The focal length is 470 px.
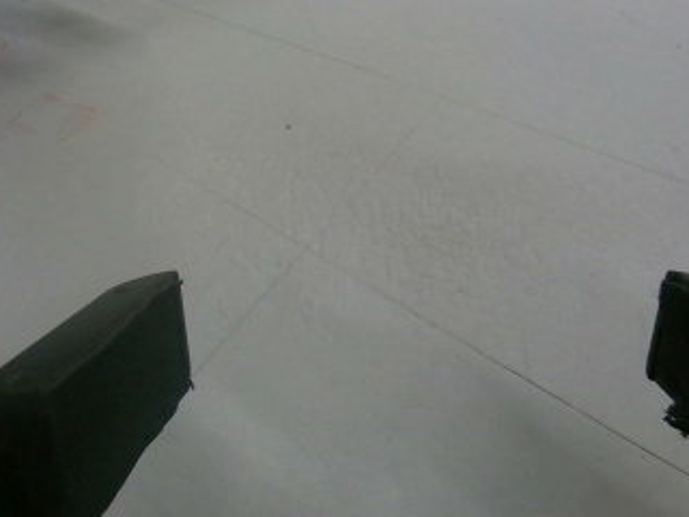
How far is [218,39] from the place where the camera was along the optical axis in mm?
262

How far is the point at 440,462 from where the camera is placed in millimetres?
130

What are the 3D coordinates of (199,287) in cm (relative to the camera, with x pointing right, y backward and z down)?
(-5.4, -17.7, 1.1)

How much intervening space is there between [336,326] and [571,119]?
12.8 centimetres

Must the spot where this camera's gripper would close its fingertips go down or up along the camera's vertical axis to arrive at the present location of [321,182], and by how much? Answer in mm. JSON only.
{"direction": "up", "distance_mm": 38}

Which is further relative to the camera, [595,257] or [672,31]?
[672,31]

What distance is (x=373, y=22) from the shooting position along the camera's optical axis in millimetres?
246

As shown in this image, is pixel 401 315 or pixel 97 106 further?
pixel 97 106

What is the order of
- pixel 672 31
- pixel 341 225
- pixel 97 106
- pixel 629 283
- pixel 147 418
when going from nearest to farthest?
pixel 147 418, pixel 629 283, pixel 341 225, pixel 672 31, pixel 97 106

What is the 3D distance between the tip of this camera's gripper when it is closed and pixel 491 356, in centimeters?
4.9

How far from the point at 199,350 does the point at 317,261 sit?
0.167 feet

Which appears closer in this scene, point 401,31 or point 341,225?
point 341,225

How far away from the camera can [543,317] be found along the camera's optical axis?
146 millimetres

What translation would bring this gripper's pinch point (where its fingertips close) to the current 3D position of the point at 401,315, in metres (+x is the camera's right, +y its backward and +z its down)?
(0.003, -0.044, 0.013)

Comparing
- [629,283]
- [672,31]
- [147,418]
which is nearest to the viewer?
[147,418]

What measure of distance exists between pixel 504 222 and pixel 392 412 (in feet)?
0.26

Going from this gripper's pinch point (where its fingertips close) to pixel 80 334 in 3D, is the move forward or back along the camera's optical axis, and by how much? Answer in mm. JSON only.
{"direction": "back", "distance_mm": 44}

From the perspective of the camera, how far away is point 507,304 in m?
0.15

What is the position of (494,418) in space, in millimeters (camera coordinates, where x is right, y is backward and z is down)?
(44, -133, 47)

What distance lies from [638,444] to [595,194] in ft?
0.28

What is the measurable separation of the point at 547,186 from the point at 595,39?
0.09 metres

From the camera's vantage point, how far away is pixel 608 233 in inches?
6.15

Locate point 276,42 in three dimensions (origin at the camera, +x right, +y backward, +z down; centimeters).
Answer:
(-3.6, -25.2, -11.6)

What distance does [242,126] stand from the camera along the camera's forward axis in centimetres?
22.1

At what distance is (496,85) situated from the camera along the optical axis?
20.5 centimetres

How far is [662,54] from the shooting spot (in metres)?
0.20

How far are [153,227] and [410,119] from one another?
11.7 centimetres
